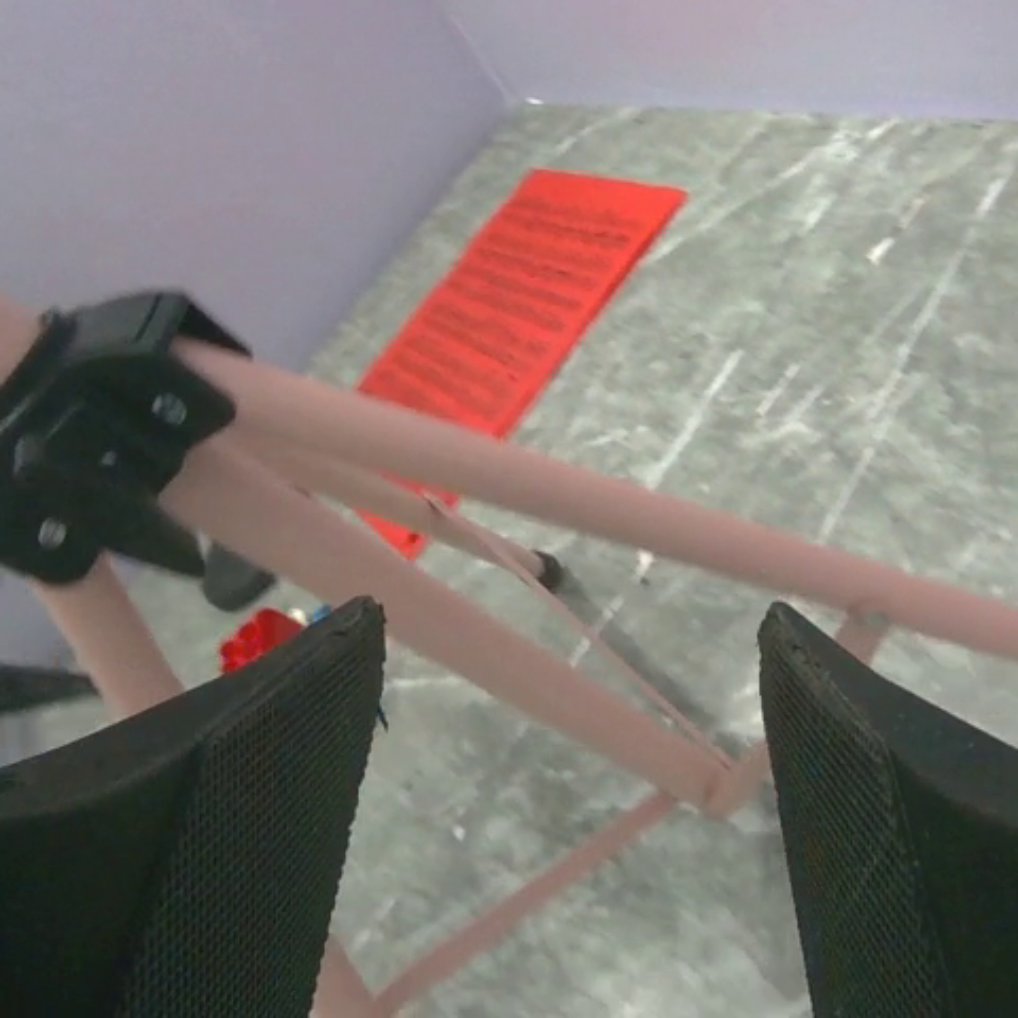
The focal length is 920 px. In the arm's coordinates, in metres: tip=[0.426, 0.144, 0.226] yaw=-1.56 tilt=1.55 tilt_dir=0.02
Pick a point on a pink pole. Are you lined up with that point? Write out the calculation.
Pink pole: at (344, 425)
Spot straight below the gripper: (987, 924)
Error right in the picture ~ -0.034 m
Error up in the picture ~ 0.041 m
Picture right, in the arm's axes = (cos(yaw), sin(yaw)) = (cos(-1.56), sin(-1.56)) = (0.011, -1.000)
Picture up, in the arm's axes = (-sin(yaw), cos(yaw)) = (1.000, 0.011)
Move = error right * picture right + error up * picture up = -0.034 * (0.011, -1.000) + 0.041 * (1.000, 0.011) = (0.041, 0.034) m
Target = tip + move = (0.426, 0.144) + (0.041, 0.034) = (0.467, 0.178) m
Length of the move = sqrt(0.041**2 + 0.034**2) = 0.053 m
Lined up (within 0.02 m)? 0.053 >= 0.02, so no
